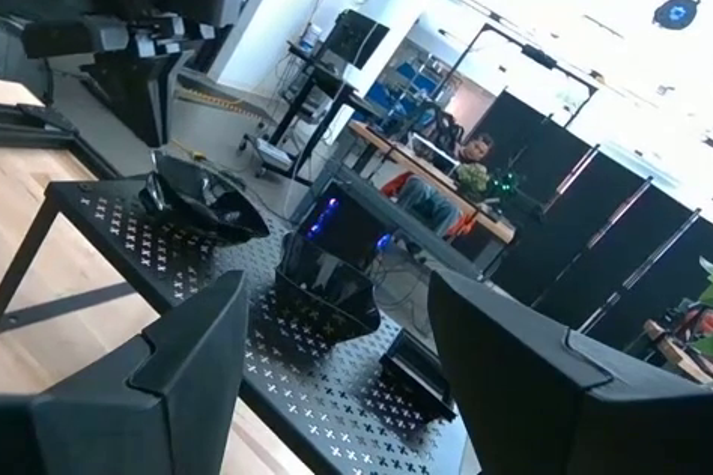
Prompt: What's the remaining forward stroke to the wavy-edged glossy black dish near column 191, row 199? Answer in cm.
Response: roughly 24.9 cm

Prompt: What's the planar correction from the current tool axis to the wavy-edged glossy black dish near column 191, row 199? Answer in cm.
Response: left 9.2 cm, then down 7.0 cm

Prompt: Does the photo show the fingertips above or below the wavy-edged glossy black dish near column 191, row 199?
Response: below

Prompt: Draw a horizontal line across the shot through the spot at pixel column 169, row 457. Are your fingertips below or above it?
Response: above

